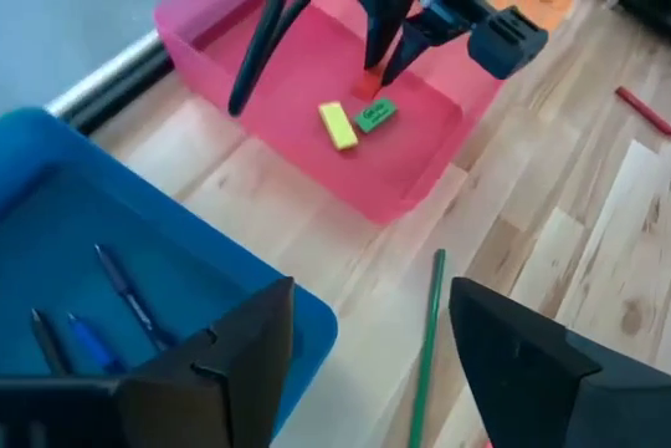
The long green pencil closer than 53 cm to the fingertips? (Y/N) Y.
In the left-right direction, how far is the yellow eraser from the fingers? Left: 2.3 cm.
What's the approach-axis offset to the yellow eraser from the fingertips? Around 29.6 cm.
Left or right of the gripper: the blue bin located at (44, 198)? Left.
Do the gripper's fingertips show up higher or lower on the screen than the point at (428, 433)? Higher.
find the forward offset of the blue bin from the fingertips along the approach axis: Around 19.5 cm.
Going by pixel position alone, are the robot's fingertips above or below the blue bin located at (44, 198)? Below.
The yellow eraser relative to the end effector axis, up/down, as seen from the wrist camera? Up: 3.0 cm.
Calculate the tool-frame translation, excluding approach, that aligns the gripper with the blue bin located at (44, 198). Left: 23.8 cm, then down: 2.7 cm.
